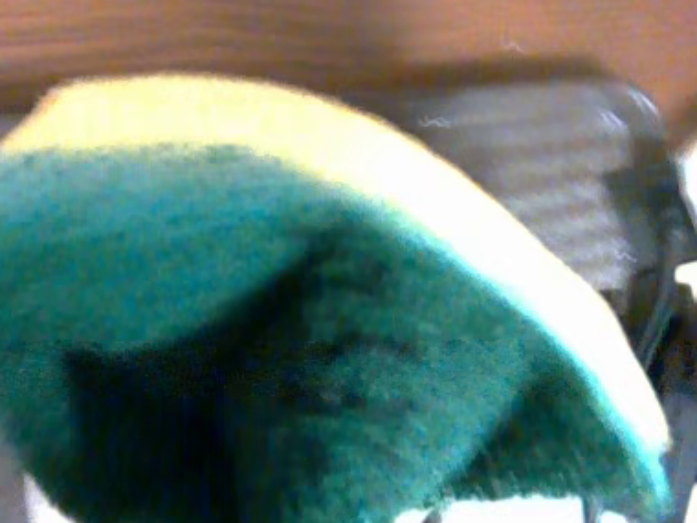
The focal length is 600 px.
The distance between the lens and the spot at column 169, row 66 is 0.224 meters.
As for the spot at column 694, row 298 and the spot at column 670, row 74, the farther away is the spot at column 670, row 74.
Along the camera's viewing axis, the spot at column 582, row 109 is 0.347 meters out.
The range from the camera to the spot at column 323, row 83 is 0.261 meters.
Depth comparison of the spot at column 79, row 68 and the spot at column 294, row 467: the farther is the spot at column 79, row 68.
